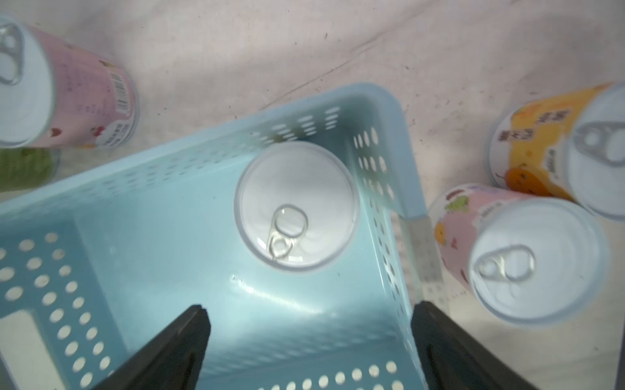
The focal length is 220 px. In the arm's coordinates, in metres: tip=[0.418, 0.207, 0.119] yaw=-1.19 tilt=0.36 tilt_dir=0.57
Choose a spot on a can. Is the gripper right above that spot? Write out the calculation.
Can: at (524, 249)
Where the gripper would land: (314, 269)
Offset right in the picture ≈ 0.123 m
Offset up in the picture ≈ 0.014 m
Picture right, in the arm's axes = (cos(yaw), sin(yaw)) = (cos(-1.19), sin(-1.19)) = (0.372, -0.928)
Picture up, in the arm's axes = (-sin(yaw), cos(yaw)) = (0.928, 0.372)
Move = offset right × picture right + offset up × picture up = 0.123 × (0.372, -0.928) + 0.014 × (0.928, 0.372) = (0.059, -0.109) m
Target = tip + move = (0.418, 0.207) + (0.059, -0.109) = (0.477, 0.098) m
Length of the move = √(0.059² + (-0.109)²) = 0.124 m
Lined up (within 0.02 m)? 0.124 ≥ 0.02, so no
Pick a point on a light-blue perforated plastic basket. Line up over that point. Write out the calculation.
Light-blue perforated plastic basket: at (137, 251)
Where the gripper would land: (314, 269)
Offset right in the picture ≈ -0.172 m
Offset up in the picture ≈ -0.016 m, ignoring height (the point only appears above the landing spot because of the viewpoint)
Picture right, in the arm's axes = (cos(yaw), sin(yaw)) = (cos(-1.19), sin(-1.19)) = (0.372, -0.928)
Picture up, in the arm's axes = (-sin(yaw), cos(yaw)) = (0.928, 0.372)
Move = offset right × picture right + offset up × picture up = -0.172 × (0.372, -0.928) + (-0.016) × (0.928, 0.372) = (-0.079, 0.154) m
Target = tip + move = (0.418, 0.207) + (-0.079, 0.154) = (0.339, 0.361) m
Length of the move = √((-0.079)² + 0.154²) = 0.173 m
Lined up before the move (within 0.02 m)? 0.173 ≥ 0.02, so no
